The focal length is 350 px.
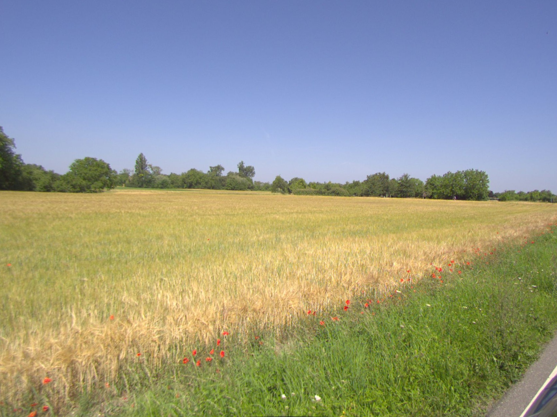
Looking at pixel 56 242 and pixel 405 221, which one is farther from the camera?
pixel 405 221

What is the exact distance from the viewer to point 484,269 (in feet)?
25.6

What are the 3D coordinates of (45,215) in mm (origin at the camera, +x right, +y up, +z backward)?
(-11649, -346, -17700)

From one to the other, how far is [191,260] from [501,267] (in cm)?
683

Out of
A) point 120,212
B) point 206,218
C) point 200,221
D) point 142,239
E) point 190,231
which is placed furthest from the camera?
point 120,212

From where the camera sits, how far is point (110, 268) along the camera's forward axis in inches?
303

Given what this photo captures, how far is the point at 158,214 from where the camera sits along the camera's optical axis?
21.3 metres

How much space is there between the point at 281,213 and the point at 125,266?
1724 centimetres

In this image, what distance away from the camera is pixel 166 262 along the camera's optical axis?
7.82 m

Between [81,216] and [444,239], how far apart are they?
1738 centimetres

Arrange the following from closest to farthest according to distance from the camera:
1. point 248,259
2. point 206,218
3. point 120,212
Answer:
point 248,259
point 206,218
point 120,212

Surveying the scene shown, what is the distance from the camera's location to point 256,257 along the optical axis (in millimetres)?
9462

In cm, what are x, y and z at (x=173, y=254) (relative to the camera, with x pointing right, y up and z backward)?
(-274, -115, -914)

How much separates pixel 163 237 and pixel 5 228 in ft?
18.8

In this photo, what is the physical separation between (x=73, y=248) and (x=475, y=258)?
33.3ft

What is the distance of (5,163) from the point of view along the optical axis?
76.7 meters

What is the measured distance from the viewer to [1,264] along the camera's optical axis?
298 inches

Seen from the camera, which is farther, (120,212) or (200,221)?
(120,212)

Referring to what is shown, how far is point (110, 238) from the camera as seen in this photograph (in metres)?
11.1

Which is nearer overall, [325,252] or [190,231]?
[325,252]

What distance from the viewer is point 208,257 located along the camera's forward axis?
8.13 meters

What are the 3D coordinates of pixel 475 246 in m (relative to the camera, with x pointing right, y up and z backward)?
(5.33, -1.00, -9.19)

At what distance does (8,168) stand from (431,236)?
92175 millimetres
